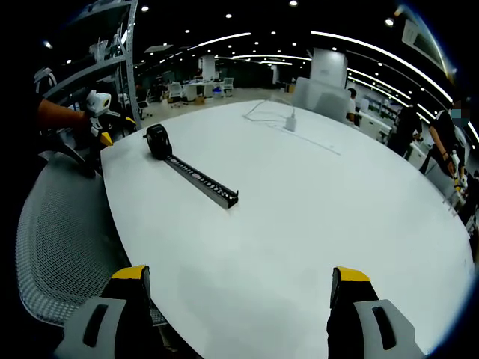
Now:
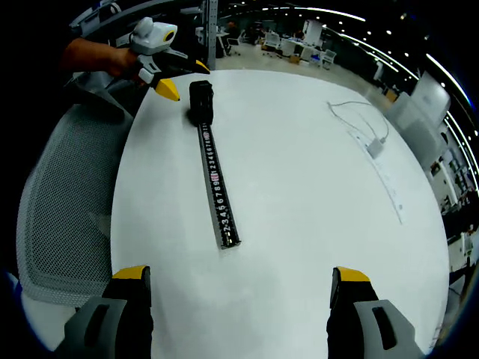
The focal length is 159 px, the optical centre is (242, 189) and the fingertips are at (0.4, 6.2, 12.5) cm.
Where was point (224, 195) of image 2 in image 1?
[209, 180]
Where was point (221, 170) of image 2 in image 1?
[198, 170]
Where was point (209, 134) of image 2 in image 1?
[176, 159]
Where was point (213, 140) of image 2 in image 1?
[181, 160]
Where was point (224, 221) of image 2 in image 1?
[219, 191]
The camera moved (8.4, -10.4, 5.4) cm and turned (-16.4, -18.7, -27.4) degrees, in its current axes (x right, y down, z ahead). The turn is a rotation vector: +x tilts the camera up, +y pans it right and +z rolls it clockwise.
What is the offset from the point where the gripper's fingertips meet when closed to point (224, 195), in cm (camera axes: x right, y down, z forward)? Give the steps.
Same point in image 1: (209, 180)
Lens distortion: small
With the camera's turn undone = (209, 180) rotated by (16.4, 18.7, 27.4) degrees = (279, 131)
Disparity in y = 131 − 195 = -64 px
Pixels from centre = 131 − 189 = -58 px
Depth = (focal length × move down − pixels from centre × move ahead) / disparity = (159 × (-10.4) − (-58) × 5.4) / (-64) = (-1653.6 − (-313.2)) / (-64) = -1340.4 / (-64) = 20.9 cm
Right of the camera = (x − centre x) × depth / focal length = (224 − 242) × 20.9 / 159 = -2.4 cm
Down from the camera = (y − centre y) × depth / focal length = (195 − 189) × 20.9 / 159 = 0.8 cm
From the fingertips = (right, down, depth) − fingertips = (-2.4, 0.8, 20.9) − (0.4, 6.2, 12.5) = (-2.8, -5.4, 8.4) cm
If I closed now, would that point be between the fingertips? no
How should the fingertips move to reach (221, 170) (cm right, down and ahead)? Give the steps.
Same point in image 1: (198, 170)
Lens distortion: small
With the camera's turn undone = (198, 170) rotated by (16.4, 18.7, 27.4) degrees = (274, 116)
Disparity in y = 116 − 170 = -54 px
Pixels from centre = 116 − 189 = -73 px
Depth = (focal length × move down − pixels from centre × move ahead) / disparity = (159 × (-10.4) − (-73) × 5.4) / (-54) = (-1653.6 − (-394.2)) / (-54) = -1259.4 / (-54) = 23.3 cm
Right of the camera = (x − centre x) × depth / focal length = (221 − 242) × 23.3 / 159 = -3.1 cm
Down from the camera = (y − centre y) × depth / focal length = (170 − 189) × 23.3 / 159 = -2.8 cm
From the fingertips = (right, down, depth) − fingertips = (-3.1, -2.8, 23.3) − (0.4, 6.2, 12.5) = (-3.5, -9.0, 10.8) cm
If I closed now, would that point be between the fingertips? no
